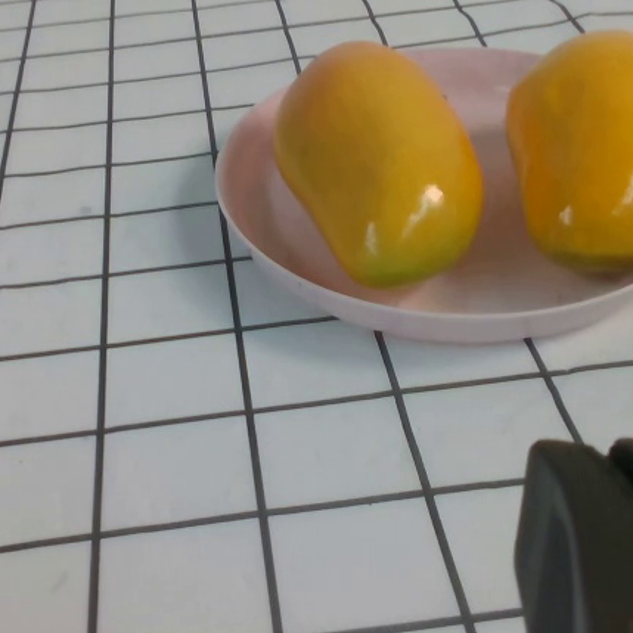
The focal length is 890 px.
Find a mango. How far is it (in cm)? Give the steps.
Pixel: (372, 151)
Opposite edges: (307, 211), (453, 115)
Span in the image = √((453 - 307)² + (211 - 115)²) = 175 px
Actual span ≈ 6.0 cm
Depth = focal length × actual span / span in the image = 890 × 6.0 / 175 = 30.5 cm
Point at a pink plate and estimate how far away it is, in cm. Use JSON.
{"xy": [503, 292], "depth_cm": 31.0}
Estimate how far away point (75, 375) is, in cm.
30.4
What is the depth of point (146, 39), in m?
0.496
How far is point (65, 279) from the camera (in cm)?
34.4
